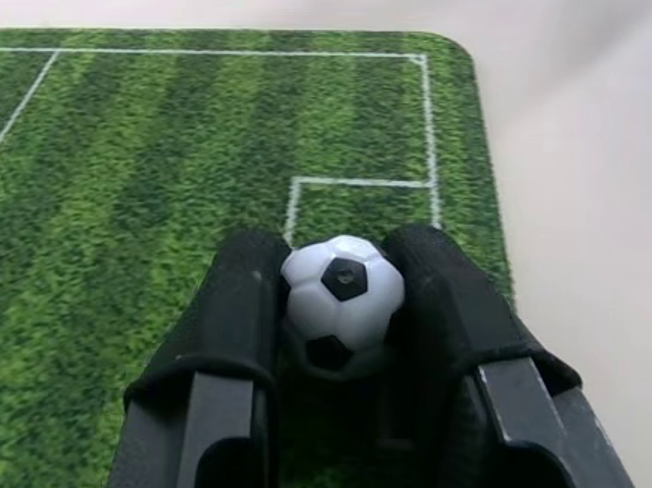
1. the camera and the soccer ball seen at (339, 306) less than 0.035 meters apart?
no
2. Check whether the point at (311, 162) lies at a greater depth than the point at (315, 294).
yes
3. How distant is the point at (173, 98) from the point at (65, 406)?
0.087 meters
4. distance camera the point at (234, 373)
0.063 meters
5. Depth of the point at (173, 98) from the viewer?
0.153 meters
